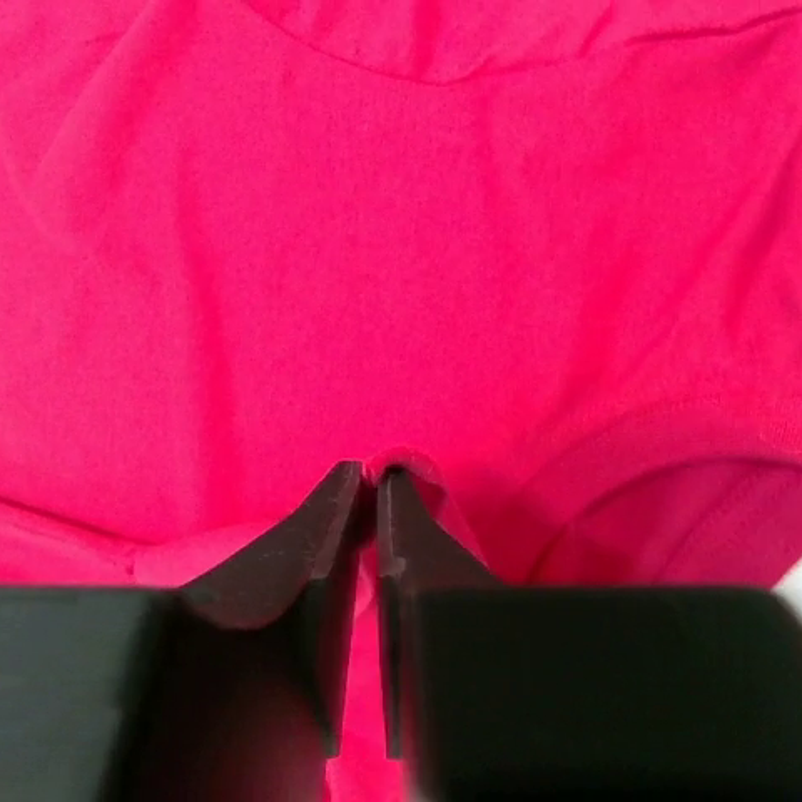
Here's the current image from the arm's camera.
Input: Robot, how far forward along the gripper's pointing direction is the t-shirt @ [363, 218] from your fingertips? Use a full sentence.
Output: Along the gripper's pointing direction, the t-shirt @ [363, 218] lies ahead of the fingertips by 124 mm.
